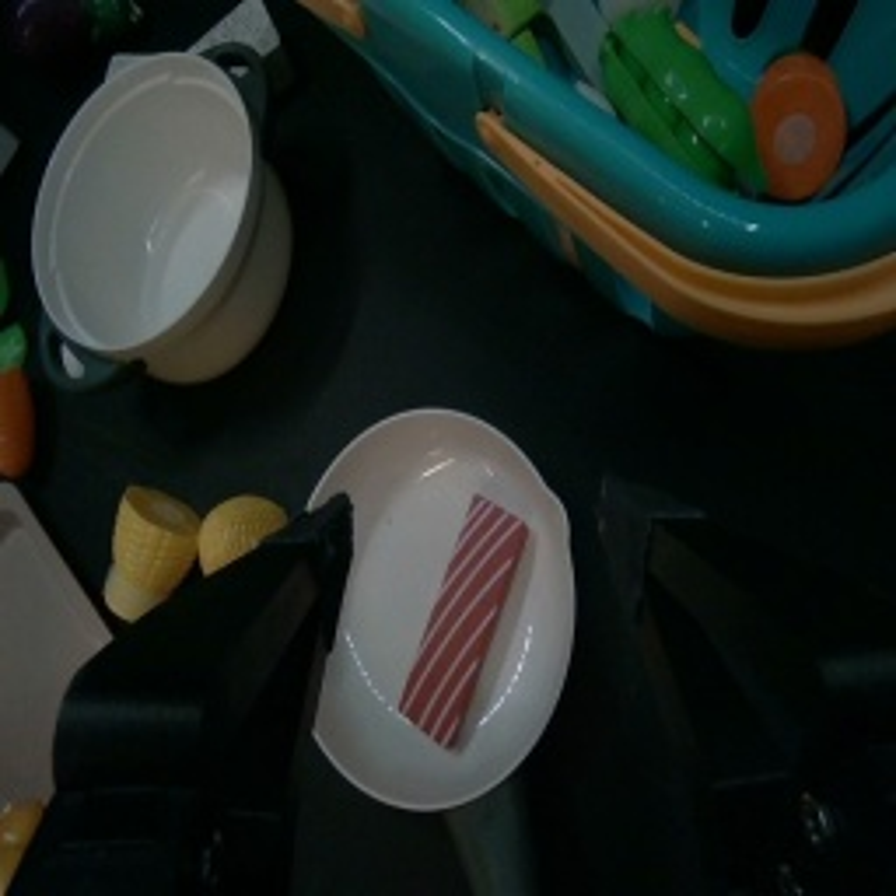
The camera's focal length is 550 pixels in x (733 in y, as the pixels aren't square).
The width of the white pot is 123 millimeters.
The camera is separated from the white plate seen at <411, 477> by 249 millimeters.
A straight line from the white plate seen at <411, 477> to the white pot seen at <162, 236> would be 189 millimeters long.
